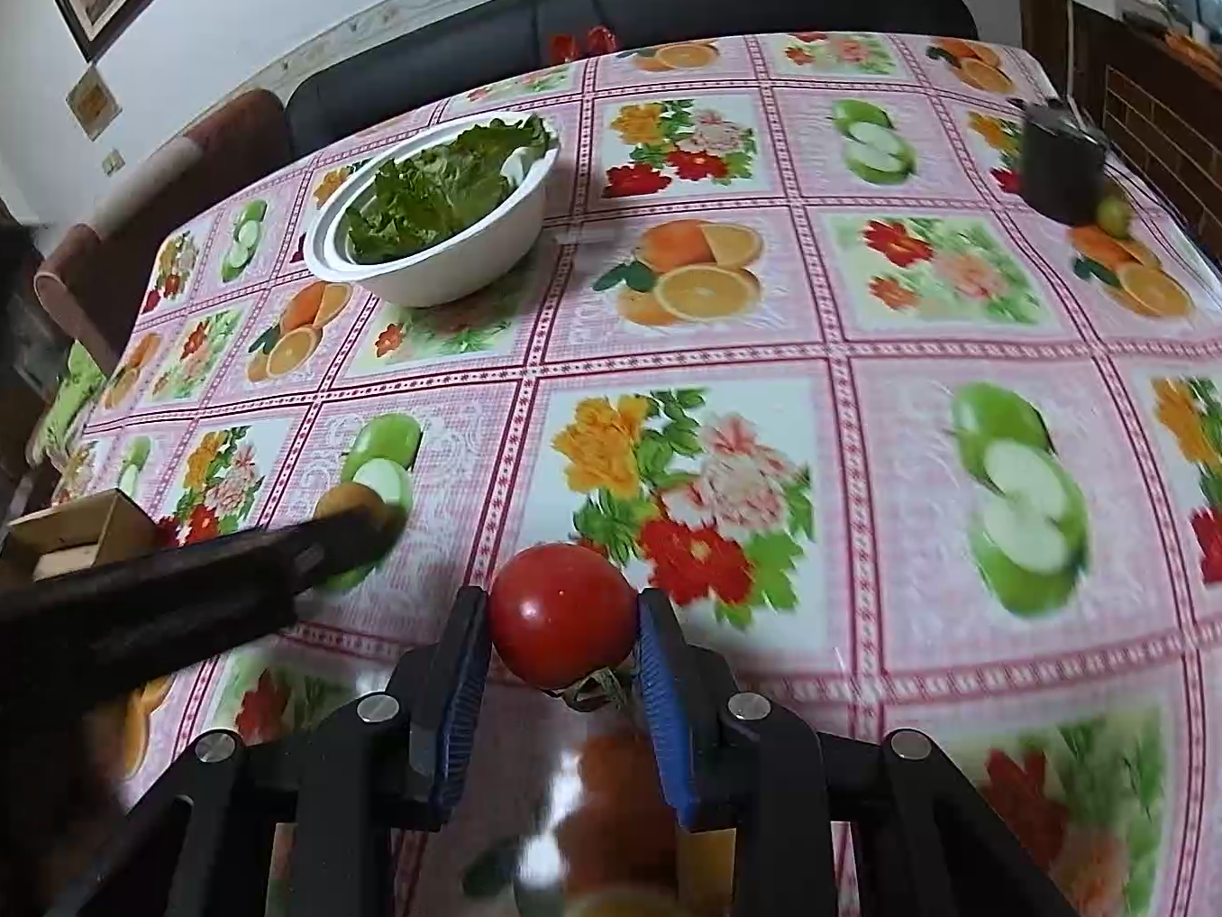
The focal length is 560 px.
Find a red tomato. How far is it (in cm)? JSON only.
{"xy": [563, 611], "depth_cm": 10.8}
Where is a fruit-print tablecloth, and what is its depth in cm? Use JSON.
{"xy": [860, 310], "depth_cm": 19.6}
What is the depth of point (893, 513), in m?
0.147
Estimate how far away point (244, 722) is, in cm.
17.2
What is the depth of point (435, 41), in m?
1.097
